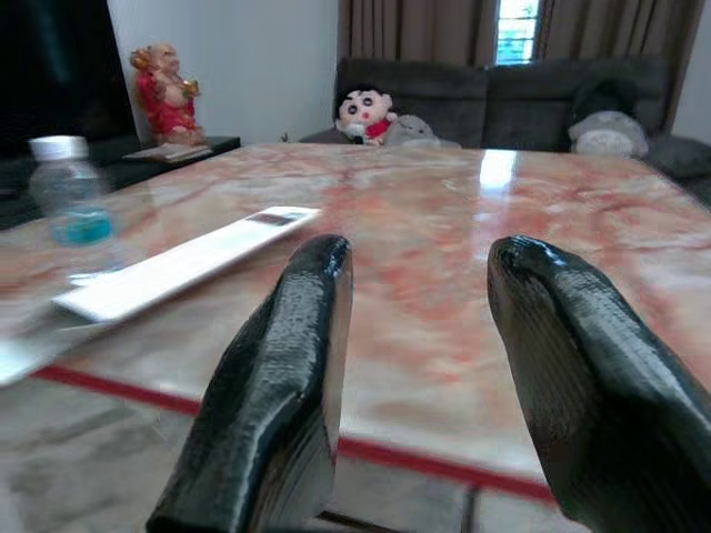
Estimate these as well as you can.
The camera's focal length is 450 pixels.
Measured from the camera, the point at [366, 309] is 14.8 in away.
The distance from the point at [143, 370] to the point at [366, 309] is 6.8 in.
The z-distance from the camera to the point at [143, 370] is 12.2 in.
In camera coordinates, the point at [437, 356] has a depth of 12.4 in.
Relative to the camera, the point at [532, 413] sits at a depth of 3.0 in.
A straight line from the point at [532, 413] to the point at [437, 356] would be 9.5 in long.
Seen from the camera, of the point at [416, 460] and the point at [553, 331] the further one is the point at [416, 460].
